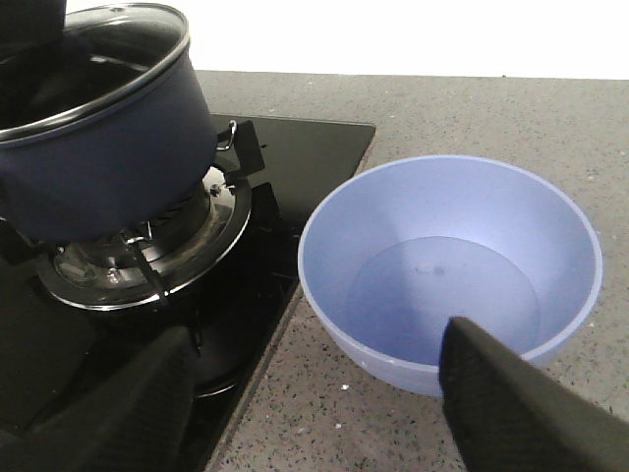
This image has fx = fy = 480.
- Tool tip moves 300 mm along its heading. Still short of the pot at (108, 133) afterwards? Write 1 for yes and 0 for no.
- 0
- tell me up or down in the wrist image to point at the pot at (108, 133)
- up
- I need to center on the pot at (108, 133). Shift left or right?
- left
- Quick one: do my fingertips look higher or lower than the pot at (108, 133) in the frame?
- lower
